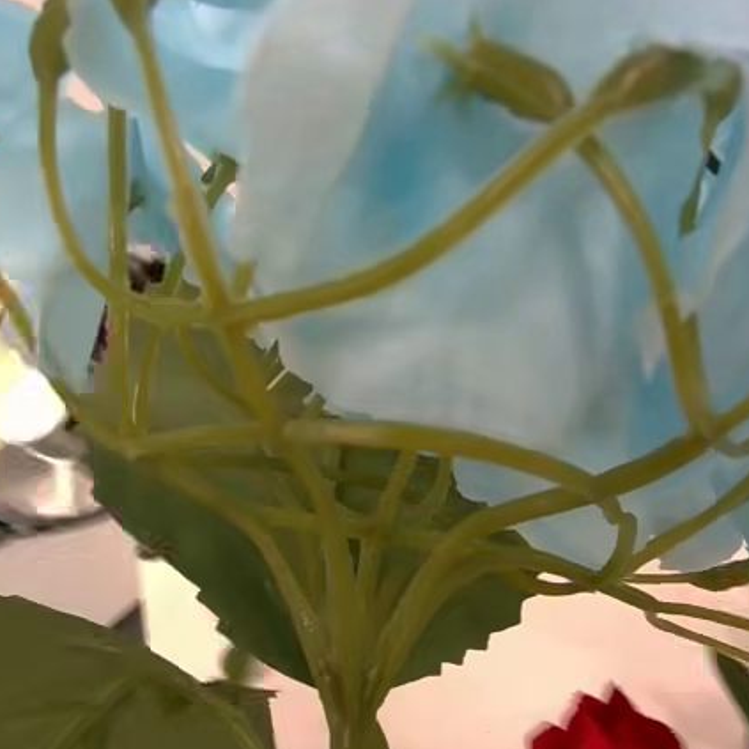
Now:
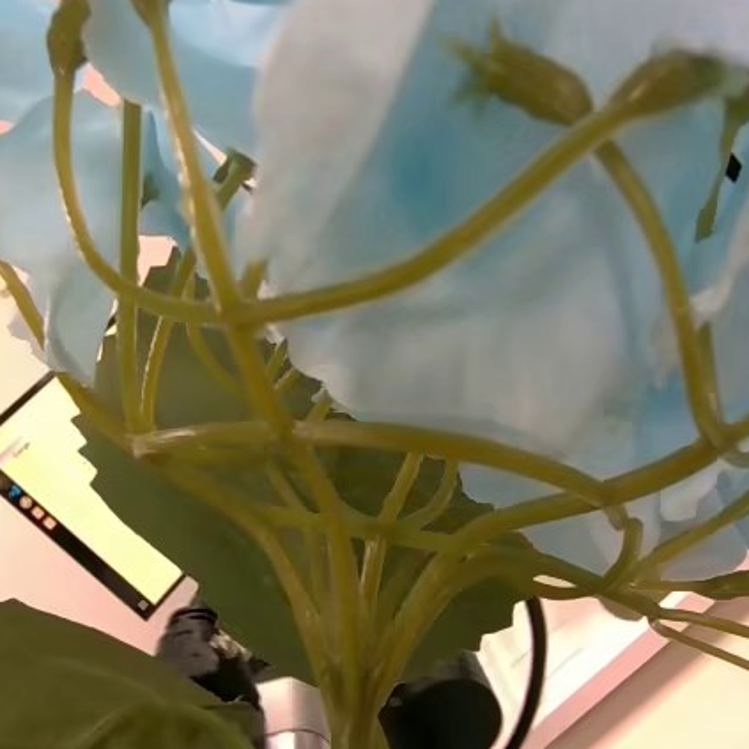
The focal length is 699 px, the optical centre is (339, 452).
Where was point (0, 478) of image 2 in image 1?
out of view
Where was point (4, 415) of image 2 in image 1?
out of view
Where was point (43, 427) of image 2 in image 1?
out of view
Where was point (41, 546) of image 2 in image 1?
out of view
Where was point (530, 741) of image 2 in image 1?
hidden
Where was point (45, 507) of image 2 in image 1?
out of view
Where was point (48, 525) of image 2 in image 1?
out of view
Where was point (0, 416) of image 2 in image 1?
out of view
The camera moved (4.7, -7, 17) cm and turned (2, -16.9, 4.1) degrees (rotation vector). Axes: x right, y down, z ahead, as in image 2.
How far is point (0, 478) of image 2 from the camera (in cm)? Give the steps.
In image 1: out of view, so can't triangulate
Depth by eye ≈ 176.0 cm
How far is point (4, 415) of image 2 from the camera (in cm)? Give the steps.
In image 1: out of view, so can't triangulate
Depth by eye ≈ 176.3 cm
